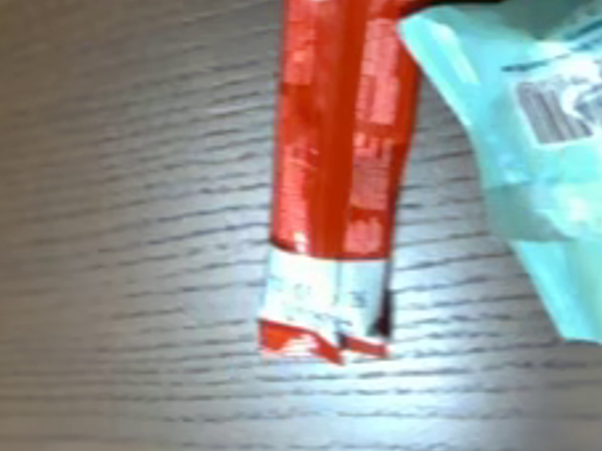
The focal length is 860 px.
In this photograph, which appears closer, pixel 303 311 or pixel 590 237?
pixel 590 237

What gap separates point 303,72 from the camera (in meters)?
0.18

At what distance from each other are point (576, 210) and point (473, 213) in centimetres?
3.1

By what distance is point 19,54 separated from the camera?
0.21 m

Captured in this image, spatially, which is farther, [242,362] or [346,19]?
[242,362]

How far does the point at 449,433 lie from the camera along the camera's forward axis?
234mm

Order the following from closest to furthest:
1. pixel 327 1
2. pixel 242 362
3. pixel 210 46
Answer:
1. pixel 327 1
2. pixel 210 46
3. pixel 242 362

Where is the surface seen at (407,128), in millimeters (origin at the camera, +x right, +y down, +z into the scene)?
(22, -21, 193)

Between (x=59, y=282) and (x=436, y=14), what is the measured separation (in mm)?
127

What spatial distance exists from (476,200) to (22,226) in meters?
0.12

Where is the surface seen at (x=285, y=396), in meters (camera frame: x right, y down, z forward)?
(-0.005, 0.047, 0.239)

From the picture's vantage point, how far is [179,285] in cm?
22.9

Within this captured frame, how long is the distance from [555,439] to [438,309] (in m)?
0.05

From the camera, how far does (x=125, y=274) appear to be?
23.0 cm

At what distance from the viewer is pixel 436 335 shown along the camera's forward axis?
222mm

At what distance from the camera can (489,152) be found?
0.18 metres

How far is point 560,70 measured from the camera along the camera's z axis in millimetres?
165

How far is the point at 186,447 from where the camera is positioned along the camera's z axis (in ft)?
0.83

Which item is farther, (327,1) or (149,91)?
(149,91)

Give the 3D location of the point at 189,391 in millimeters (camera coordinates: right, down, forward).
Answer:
(-32, 47, 244)

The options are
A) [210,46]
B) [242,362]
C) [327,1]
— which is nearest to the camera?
[327,1]

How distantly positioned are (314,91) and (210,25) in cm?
3.0

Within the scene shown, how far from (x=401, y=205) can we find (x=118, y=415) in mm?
110
